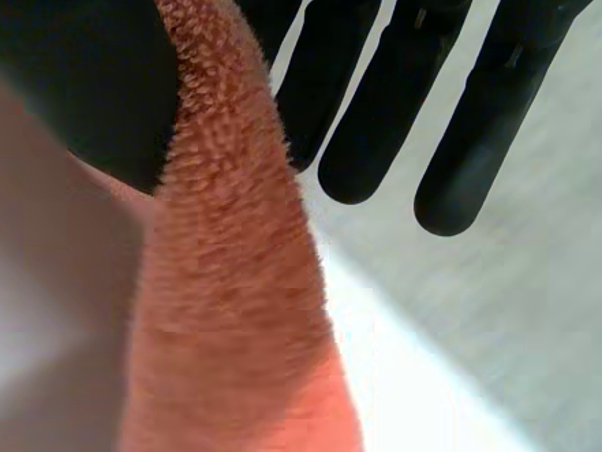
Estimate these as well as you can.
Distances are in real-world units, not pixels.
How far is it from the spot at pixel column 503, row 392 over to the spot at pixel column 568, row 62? Best guess: 35.1 cm.
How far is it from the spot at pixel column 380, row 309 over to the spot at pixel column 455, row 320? Best guess: 8.2 cm.
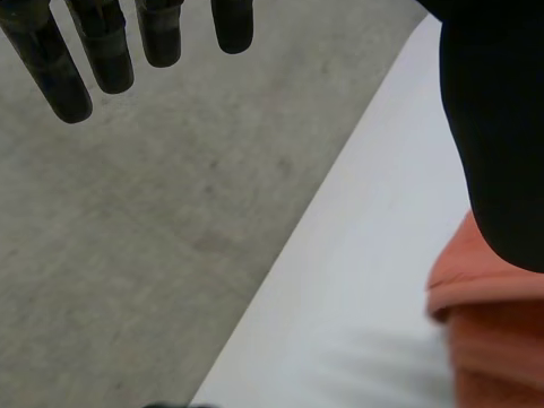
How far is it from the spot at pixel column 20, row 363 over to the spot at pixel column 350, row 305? Best guess: 42.6 cm.
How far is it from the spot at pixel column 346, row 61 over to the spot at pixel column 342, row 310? Best guess: 54.9 cm.
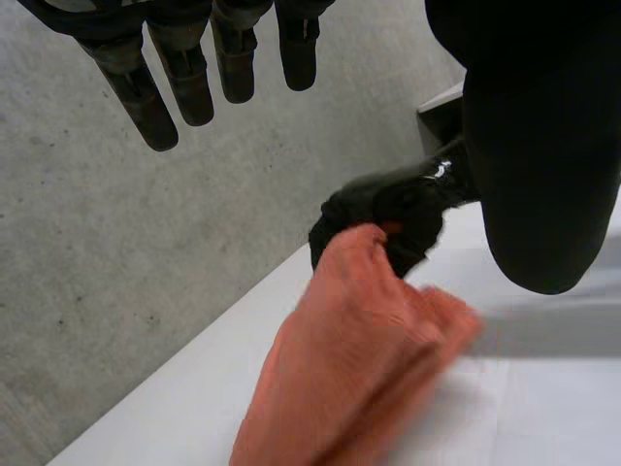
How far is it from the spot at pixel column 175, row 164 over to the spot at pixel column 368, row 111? Best guess: 81.2 cm.
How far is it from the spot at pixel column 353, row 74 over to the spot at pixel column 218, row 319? Best guess: 96.2 cm.
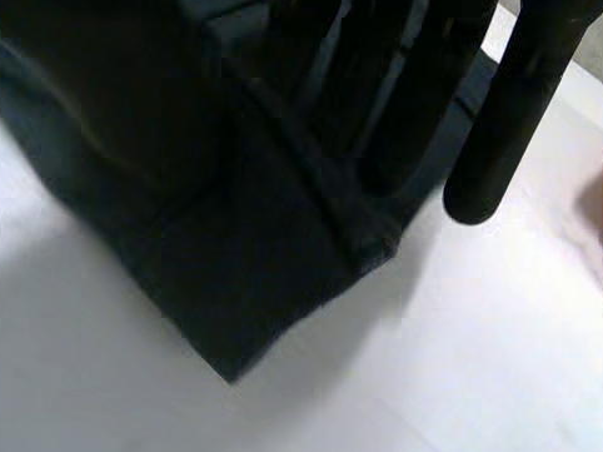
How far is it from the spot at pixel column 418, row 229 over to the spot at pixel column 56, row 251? Best guess: 12.8 cm.
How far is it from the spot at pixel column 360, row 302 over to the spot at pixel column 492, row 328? Best guess: 5.5 cm.
